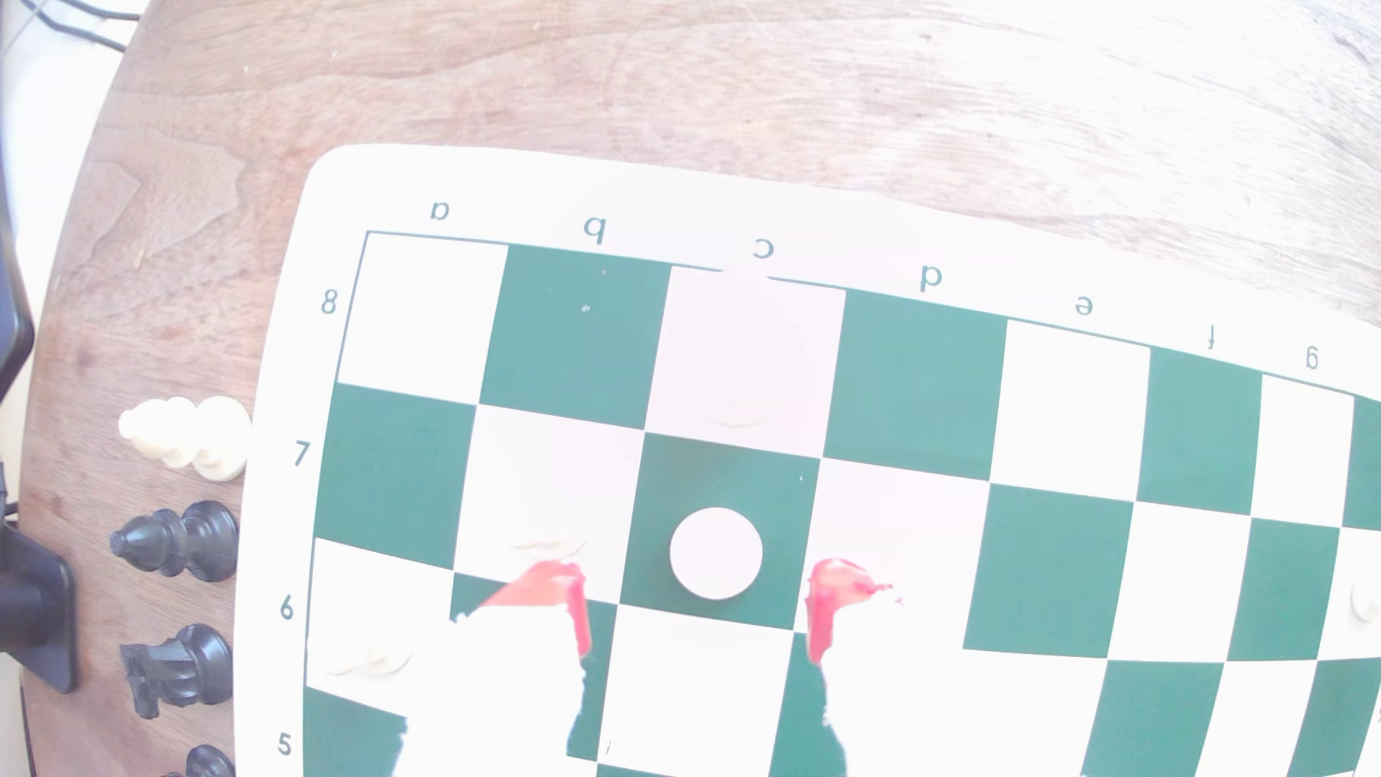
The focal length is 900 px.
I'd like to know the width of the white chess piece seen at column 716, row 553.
1.9 cm

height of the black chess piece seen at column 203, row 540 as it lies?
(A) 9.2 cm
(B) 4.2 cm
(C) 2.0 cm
(B)

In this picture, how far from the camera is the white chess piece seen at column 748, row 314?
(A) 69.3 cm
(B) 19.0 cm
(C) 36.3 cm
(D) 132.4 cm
(B)

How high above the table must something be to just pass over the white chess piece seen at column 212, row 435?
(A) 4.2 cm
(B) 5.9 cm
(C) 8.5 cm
(A)

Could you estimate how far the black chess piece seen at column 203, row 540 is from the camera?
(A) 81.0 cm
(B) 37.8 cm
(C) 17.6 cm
(C)

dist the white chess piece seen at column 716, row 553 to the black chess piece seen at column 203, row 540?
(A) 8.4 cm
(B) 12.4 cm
(B)

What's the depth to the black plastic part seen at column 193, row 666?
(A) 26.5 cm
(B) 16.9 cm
(B)

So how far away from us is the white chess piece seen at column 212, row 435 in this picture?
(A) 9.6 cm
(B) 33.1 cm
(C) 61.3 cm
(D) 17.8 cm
(D)

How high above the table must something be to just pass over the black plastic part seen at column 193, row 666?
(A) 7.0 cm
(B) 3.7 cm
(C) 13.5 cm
(B)

